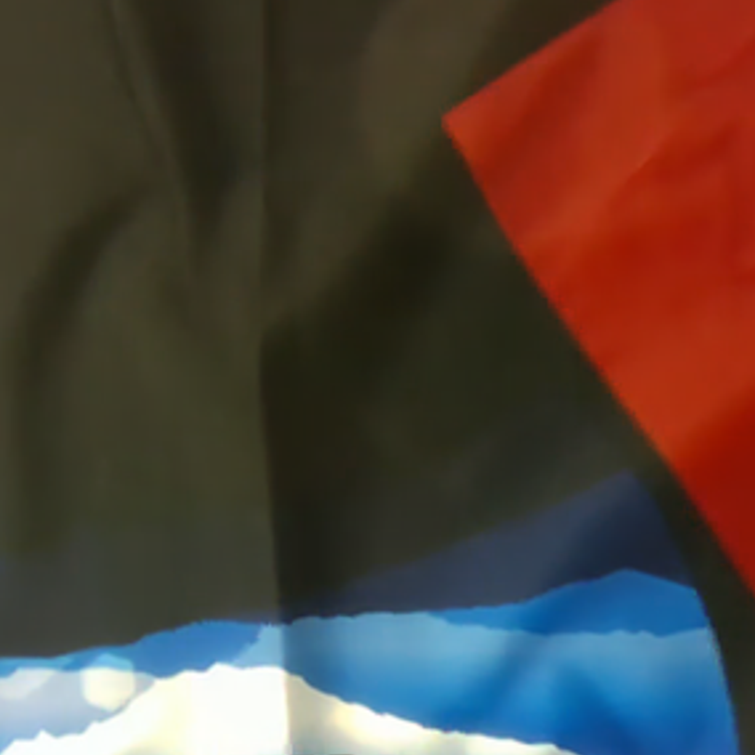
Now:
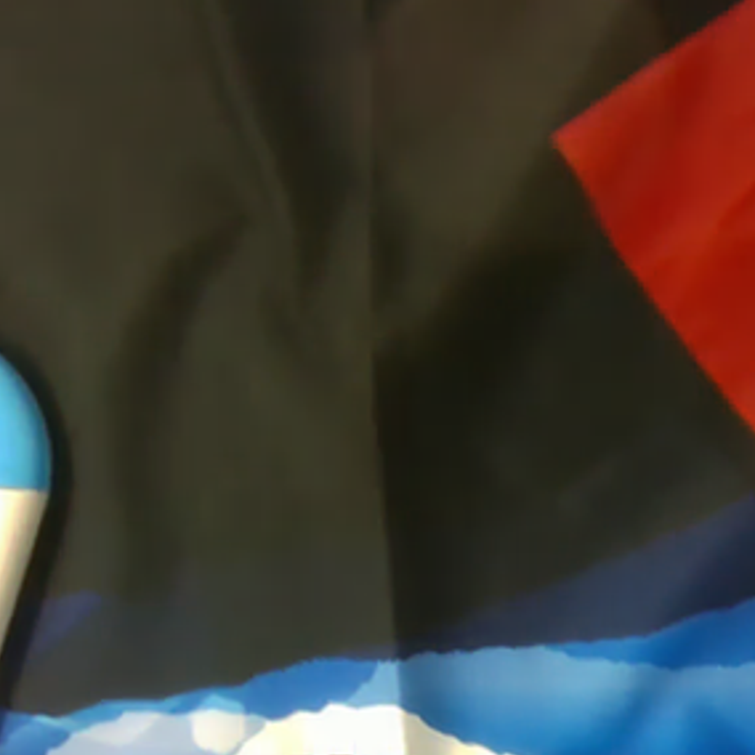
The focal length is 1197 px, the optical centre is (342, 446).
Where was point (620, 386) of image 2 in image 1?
[503, 364]
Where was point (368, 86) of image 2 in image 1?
[264, 63]
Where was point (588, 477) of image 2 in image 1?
[470, 451]
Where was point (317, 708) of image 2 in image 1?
[204, 668]
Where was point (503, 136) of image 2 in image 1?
[395, 117]
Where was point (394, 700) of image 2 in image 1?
[278, 662]
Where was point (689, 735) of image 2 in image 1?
[559, 698]
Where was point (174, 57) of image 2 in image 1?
[73, 30]
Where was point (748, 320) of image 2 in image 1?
[628, 302]
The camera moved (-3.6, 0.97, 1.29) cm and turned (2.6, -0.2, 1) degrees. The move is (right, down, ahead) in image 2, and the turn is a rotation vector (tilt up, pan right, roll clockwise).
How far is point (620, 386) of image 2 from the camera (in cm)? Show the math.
Match in image 1: (503, 364)
Lens distortion: small
With the camera's turn undone = (503, 364) rotated by (-2.6, 0.2, -1) degrees = (506, 416)
Disparity in x = 506 - 620 = -114 px
Pixels from centre = 506 - 342 = 164 px
Depth = (focal length * move right - pixels from centre * move ahead) / disparity = (1197 * (-3.6) - 164 * 1.29) / (-114) = (-4309.2 - 211.56) / (-114) = -4520.76 / (-114) = 39.7 cm
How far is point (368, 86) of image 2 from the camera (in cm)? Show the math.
Match in image 1: (264, 63)
Lens distortion: small
With the camera's turn undone = (264, 63) rotated by (-2.6, 0.2, -1) degrees = (263, 123)
Disparity in x = 263 - 368 = -105 px
Pixels from centre = 263 - 342 = -79 px
Depth = (focal length * move right - pixels from centre * move ahead) / disparity = (1197 * (-3.6) - (-79) * 1.29) / (-105) = (-4309.2 - (-101.91)) / (-105) = -4207.29 / (-105) = 40.1 cm
